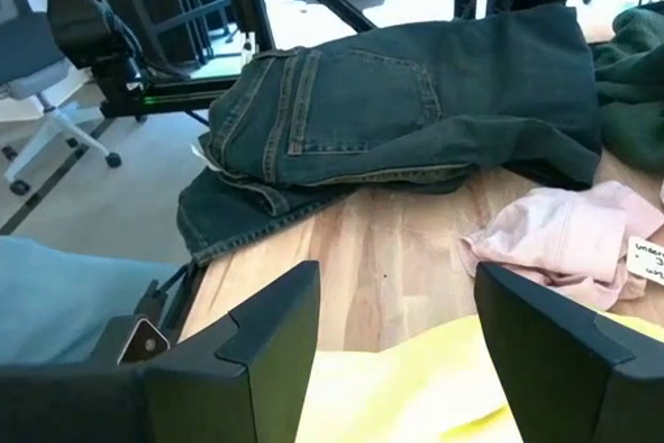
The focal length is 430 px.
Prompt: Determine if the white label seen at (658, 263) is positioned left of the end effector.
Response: No.

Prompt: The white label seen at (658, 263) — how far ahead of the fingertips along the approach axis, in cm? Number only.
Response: 19.9

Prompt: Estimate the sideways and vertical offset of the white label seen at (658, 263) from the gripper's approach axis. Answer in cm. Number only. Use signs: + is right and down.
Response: 22.0, 10.0

